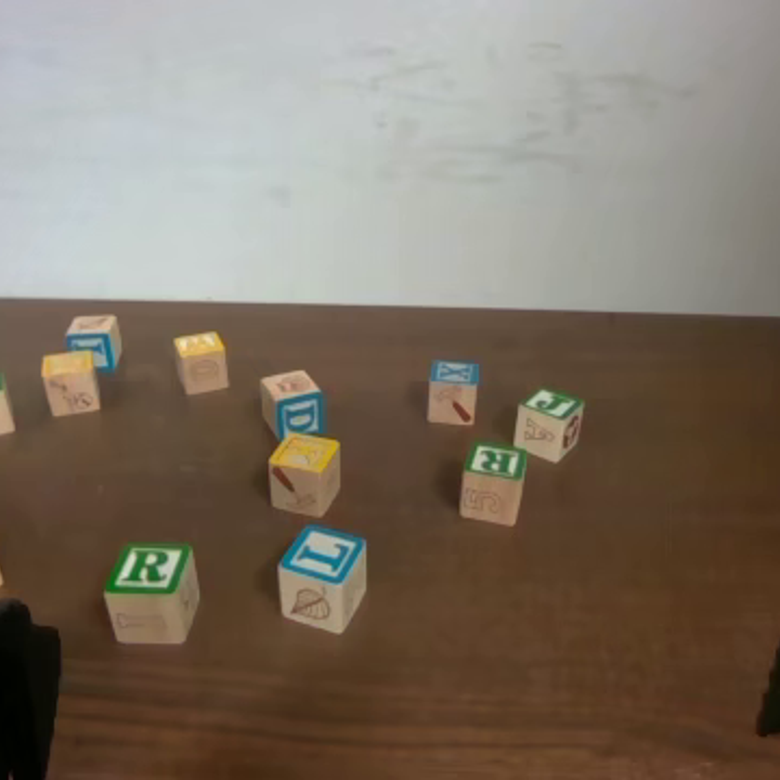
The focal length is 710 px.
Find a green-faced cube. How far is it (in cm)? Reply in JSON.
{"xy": [154, 588], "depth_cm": 29.3}
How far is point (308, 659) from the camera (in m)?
0.30
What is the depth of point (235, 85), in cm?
55.4
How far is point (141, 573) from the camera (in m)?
0.30
